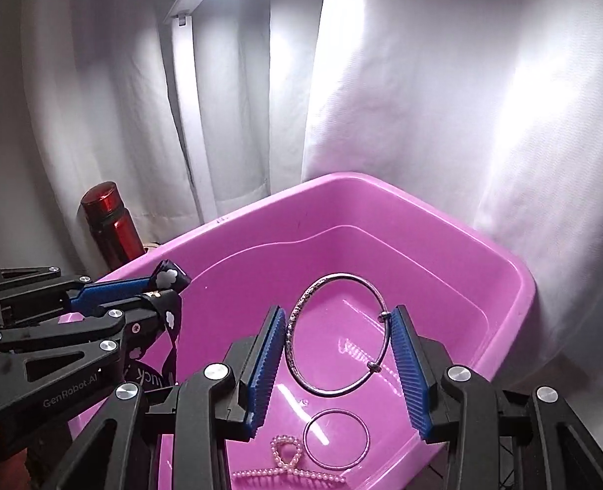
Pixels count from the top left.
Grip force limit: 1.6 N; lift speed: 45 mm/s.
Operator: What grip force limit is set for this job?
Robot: The grip force limit is 1.6 N.
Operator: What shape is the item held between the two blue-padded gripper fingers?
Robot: It is a round, open ring.
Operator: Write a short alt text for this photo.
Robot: A robotic gripper holds a silver-coloured bangle over a pink tub, with white curtains behind.
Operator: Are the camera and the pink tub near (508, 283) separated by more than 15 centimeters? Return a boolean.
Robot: True
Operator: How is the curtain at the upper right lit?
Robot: Brightly, with washed-out highlights
